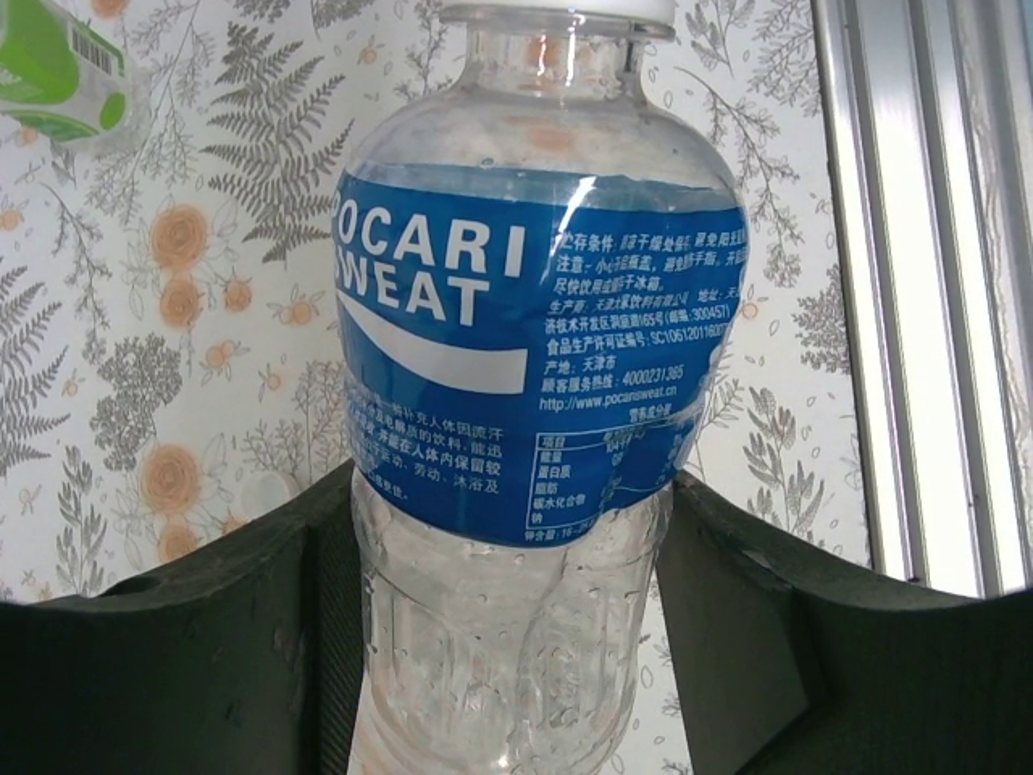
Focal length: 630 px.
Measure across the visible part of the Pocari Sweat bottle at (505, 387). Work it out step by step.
Actual size ≈ 5.3 cm
Edge pixels: (346, 387), (704, 387)
Apparent size = 704 - 346 = 358 px
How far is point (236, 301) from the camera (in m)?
0.374
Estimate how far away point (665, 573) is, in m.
0.128
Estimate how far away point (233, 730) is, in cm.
7.3
